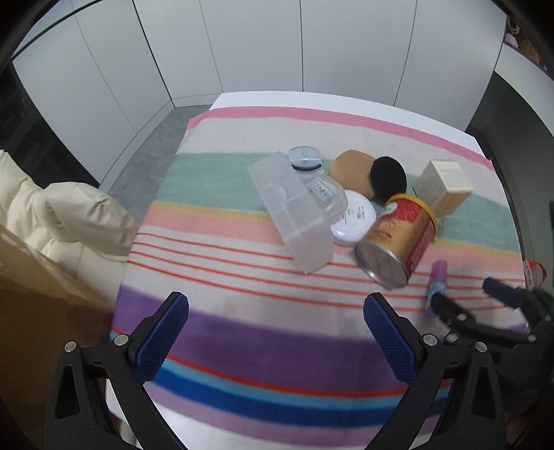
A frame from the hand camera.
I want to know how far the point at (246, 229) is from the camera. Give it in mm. That's 209 millimetres.
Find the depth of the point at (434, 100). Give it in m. About 0.648 metres.
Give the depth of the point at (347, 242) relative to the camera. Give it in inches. Its depth is about 7.4 inches.
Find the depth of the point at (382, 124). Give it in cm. Estimated at 26.8 centimetres.
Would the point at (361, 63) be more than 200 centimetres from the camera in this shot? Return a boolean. False
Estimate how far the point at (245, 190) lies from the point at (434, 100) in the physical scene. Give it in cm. Around 107.8 centimetres, point to point.
